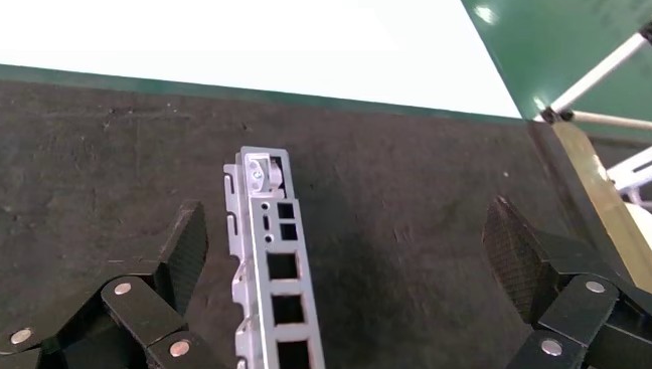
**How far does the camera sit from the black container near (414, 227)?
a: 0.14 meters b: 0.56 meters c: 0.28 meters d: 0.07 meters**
c

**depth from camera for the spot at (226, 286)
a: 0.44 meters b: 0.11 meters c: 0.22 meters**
c

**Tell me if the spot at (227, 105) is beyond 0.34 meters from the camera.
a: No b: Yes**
a

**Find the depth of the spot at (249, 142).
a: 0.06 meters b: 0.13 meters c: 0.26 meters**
c

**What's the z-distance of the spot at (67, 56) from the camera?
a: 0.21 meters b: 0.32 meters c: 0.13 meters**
b

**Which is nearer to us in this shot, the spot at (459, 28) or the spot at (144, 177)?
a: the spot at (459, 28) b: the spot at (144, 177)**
b

